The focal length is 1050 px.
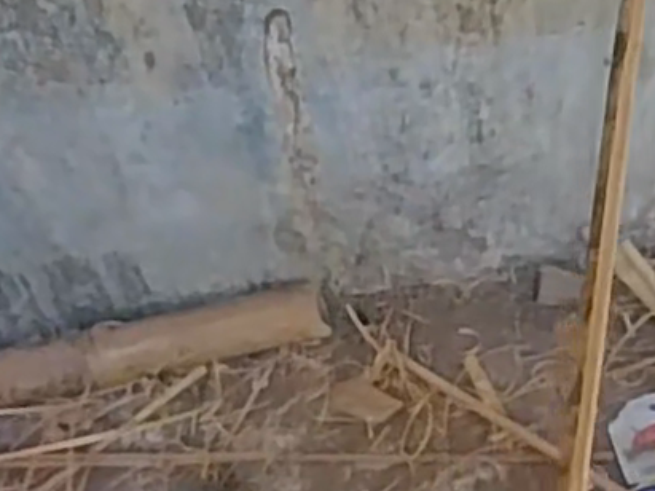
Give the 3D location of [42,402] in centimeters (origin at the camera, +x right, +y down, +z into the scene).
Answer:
(-30.0, 16.6, 114.8)

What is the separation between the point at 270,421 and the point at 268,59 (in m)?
0.394

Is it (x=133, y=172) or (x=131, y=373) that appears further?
(x=131, y=373)

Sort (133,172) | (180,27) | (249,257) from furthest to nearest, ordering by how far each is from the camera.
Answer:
(249,257)
(133,172)
(180,27)

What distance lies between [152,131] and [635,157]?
1.598ft

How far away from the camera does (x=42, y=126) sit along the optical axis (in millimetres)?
978

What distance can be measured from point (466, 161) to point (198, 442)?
0.405 meters

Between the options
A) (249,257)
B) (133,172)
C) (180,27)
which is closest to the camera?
(180,27)

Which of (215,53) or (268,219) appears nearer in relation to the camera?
(215,53)

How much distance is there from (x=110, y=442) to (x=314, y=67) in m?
0.460

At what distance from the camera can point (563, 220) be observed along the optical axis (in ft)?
3.712

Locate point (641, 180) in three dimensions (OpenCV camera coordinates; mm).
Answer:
(337, -70, 1107)

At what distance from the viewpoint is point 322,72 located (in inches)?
37.41

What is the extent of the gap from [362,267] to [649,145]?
340mm

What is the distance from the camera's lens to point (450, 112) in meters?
1.005

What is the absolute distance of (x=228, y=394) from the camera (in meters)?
1.146

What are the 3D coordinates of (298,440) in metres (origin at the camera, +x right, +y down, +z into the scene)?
(-0.029, 0.203, 1.098)

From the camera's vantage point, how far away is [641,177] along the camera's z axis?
3.604 ft

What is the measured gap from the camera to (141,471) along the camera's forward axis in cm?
111.6

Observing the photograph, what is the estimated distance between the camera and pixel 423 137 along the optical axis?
1026 millimetres

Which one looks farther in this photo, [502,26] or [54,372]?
[54,372]

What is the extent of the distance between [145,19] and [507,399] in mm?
516

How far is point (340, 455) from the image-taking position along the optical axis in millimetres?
1079
